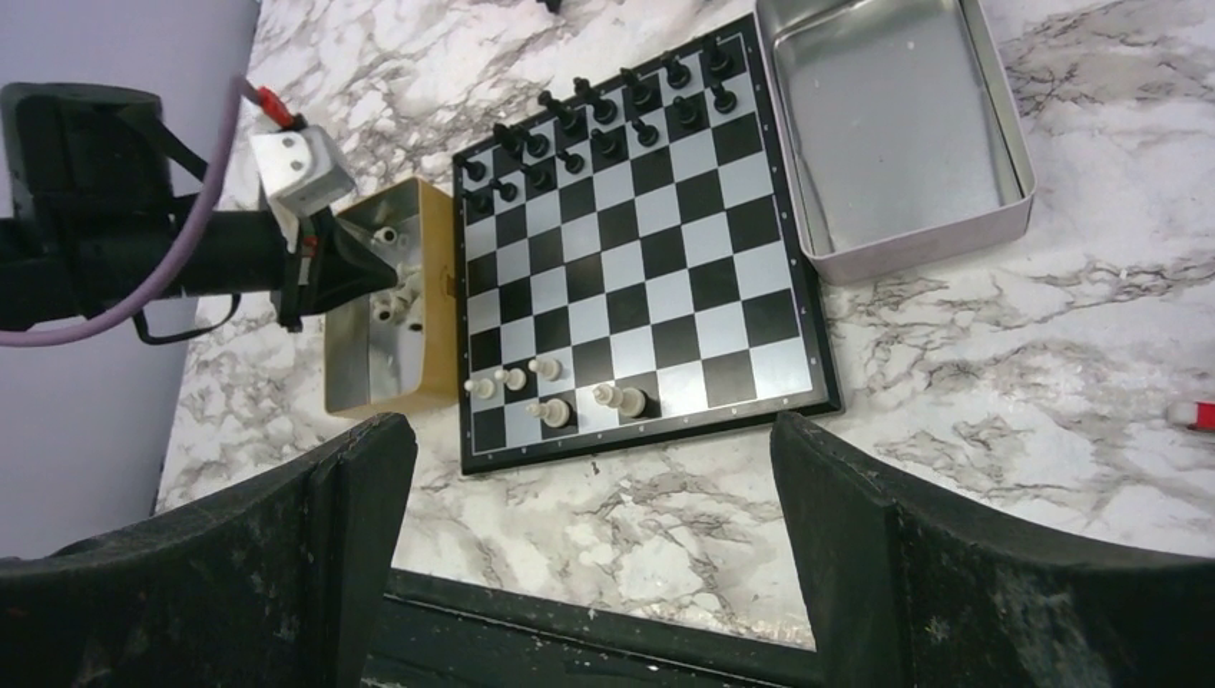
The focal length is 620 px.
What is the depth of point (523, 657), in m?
0.432
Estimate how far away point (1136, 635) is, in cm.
4.9
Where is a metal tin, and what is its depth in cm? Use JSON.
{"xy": [909, 168], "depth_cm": 36.8}
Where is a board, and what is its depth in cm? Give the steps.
Pixel: (639, 278)
Opposite edges: (595, 121), (652, 441)
Size in the image = sqrt((652 - 595)**2 + (441 - 121)**2) = 325 px
Actual size ~ 23.3 cm
Distance = focal length * actual size / size in the image = 620 * 23.3 / 325 = 44.4 cm
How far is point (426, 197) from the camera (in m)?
0.517
